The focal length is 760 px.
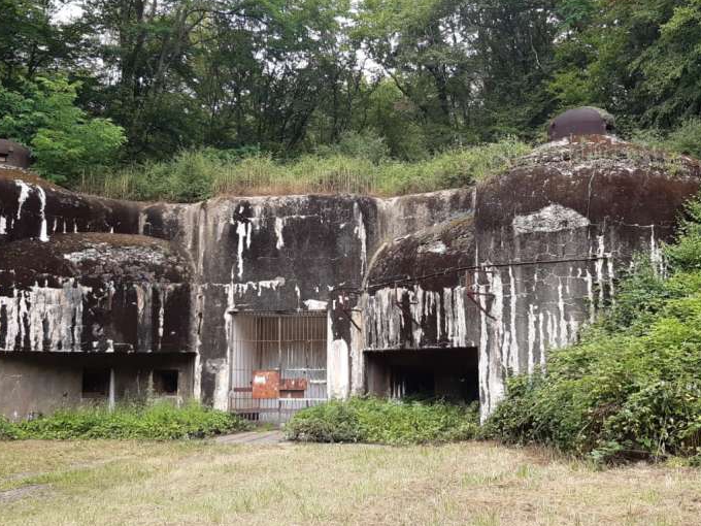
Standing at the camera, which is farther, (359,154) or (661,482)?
(359,154)

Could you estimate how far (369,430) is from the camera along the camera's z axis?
1066cm

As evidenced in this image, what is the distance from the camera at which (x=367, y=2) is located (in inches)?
974

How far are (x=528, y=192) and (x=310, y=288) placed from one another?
445 cm

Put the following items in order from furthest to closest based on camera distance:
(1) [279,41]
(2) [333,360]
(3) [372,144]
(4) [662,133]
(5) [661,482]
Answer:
(1) [279,41] → (3) [372,144] → (4) [662,133] → (2) [333,360] → (5) [661,482]

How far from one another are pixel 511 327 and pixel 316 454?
9.78ft

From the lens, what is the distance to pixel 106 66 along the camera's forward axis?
21488mm

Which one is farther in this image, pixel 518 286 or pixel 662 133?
pixel 662 133

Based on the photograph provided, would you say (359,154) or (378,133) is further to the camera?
(378,133)

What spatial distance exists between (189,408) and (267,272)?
258 cm

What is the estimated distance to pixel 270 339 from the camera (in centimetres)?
1424

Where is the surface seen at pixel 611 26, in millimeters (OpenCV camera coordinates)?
(6319, -5721, 18244)

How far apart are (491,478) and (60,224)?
9.41 metres

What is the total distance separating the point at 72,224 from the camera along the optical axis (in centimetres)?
1347

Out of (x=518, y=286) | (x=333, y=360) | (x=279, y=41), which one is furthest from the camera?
(x=279, y=41)

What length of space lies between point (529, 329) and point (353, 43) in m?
16.4

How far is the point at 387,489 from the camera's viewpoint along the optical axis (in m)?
6.64

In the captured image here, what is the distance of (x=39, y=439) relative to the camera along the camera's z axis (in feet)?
38.5

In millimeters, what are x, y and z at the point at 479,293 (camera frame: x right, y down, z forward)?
(1761, 414, 10351)

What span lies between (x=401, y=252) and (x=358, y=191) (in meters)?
2.17

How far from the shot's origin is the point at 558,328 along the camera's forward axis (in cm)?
958

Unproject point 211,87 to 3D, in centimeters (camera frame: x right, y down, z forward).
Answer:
(-435, -552, 2399)

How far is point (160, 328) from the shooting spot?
13.1 meters
